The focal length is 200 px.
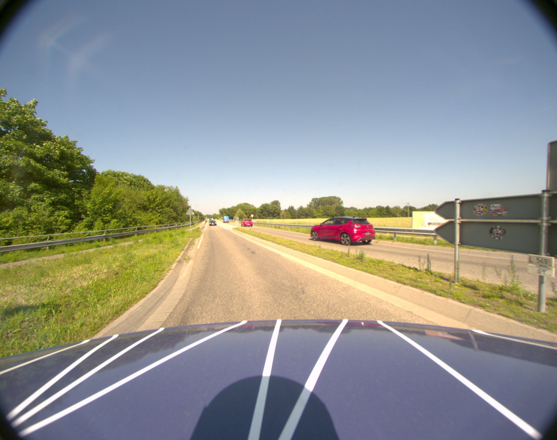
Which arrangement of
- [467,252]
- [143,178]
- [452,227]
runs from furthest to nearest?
[143,178]
[452,227]
[467,252]

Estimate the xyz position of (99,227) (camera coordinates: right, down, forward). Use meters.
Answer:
(-14.58, 0.46, 15.85)

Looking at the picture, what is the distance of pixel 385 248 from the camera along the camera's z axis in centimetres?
1014

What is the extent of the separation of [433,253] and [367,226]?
2.87 metres

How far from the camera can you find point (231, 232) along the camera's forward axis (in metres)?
23.2

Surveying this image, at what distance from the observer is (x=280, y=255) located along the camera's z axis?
857 cm

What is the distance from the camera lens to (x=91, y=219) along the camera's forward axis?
1685 centimetres

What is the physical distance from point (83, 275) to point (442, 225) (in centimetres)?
894

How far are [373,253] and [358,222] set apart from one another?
5.71 ft

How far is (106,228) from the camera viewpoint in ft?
53.6

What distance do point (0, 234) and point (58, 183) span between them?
553cm

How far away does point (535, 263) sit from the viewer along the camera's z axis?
8.52ft

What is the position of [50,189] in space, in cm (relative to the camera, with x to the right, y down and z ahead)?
(-1930, -274, 1645)

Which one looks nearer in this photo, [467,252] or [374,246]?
[467,252]

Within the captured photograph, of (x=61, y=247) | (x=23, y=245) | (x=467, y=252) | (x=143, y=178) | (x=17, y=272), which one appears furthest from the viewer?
(x=143, y=178)

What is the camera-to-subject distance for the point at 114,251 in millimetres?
11581

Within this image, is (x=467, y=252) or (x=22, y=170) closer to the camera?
(x=467, y=252)

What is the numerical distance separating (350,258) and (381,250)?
3.87m

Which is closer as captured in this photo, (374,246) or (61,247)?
(374,246)

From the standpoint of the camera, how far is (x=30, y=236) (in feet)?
37.7

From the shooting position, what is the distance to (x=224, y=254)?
9.19m

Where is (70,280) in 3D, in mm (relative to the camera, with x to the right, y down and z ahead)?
(-5634, 1570, 5277)

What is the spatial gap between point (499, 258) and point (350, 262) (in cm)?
352
